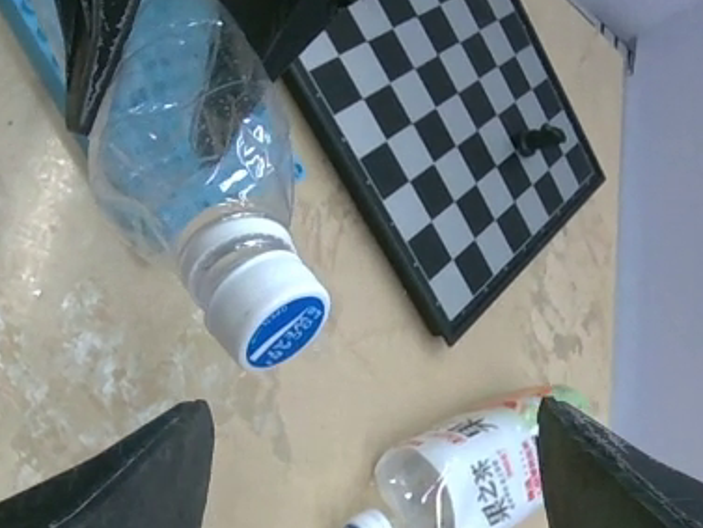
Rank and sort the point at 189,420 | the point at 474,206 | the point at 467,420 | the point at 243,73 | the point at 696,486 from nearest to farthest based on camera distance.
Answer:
the point at 696,486 → the point at 189,420 → the point at 243,73 → the point at 467,420 → the point at 474,206

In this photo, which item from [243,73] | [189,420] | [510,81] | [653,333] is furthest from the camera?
[653,333]

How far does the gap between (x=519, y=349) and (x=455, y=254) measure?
0.12 metres

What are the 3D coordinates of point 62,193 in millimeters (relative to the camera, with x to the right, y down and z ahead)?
(-162, -39, 423)

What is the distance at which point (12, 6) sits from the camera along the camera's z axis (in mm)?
416

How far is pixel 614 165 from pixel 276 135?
0.69 metres

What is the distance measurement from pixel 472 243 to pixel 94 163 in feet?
1.37

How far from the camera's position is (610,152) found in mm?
822

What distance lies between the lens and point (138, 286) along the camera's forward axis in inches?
17.21

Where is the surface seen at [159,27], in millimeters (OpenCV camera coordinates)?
(-57, -70, 226)

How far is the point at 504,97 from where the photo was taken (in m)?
0.68

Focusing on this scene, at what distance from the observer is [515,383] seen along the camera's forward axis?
2.072 ft

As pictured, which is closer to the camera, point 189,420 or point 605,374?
point 189,420

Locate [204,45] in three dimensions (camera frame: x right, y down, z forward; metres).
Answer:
(-0.043, -0.063, 0.223)

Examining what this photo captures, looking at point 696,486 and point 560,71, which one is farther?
point 560,71

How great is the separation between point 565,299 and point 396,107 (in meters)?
0.26

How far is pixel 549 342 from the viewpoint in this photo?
674 mm

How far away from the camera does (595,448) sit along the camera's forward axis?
110 mm

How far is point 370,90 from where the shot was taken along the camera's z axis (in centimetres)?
56.8

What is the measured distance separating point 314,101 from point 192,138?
0.33 m

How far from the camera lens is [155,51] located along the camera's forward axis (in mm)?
221

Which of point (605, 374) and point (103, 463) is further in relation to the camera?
point (605, 374)

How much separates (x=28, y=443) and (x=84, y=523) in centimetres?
32.9
